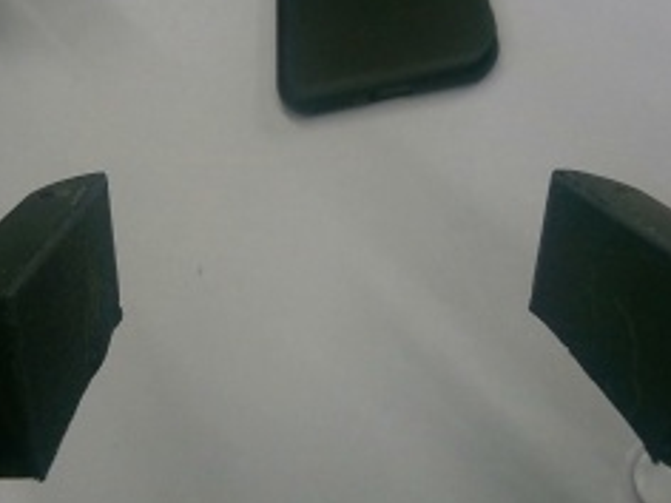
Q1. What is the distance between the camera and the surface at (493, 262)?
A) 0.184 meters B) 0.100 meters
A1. A

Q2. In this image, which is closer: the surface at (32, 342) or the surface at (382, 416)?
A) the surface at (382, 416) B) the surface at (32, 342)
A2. B

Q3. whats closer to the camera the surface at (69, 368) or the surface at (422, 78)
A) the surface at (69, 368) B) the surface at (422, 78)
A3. A

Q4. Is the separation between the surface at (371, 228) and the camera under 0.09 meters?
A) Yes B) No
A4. B

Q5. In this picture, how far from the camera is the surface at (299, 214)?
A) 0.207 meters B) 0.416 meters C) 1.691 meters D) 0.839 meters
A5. A

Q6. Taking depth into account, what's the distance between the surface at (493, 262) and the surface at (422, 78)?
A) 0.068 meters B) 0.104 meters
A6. A

